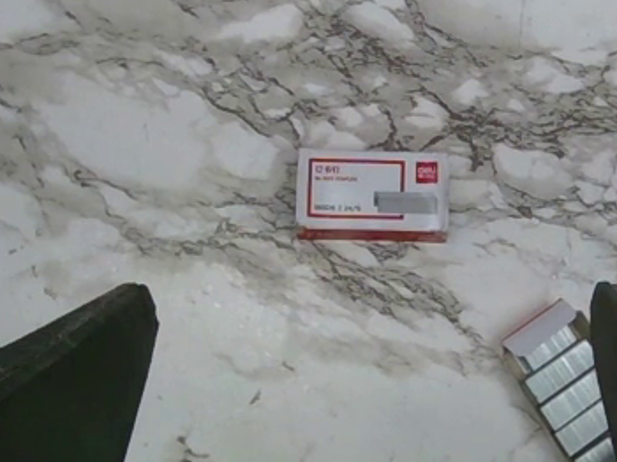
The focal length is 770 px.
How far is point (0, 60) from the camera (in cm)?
35.5
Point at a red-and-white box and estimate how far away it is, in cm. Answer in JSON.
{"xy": [371, 194], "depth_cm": 33.9}
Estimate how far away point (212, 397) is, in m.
0.334
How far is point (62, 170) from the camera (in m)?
0.348
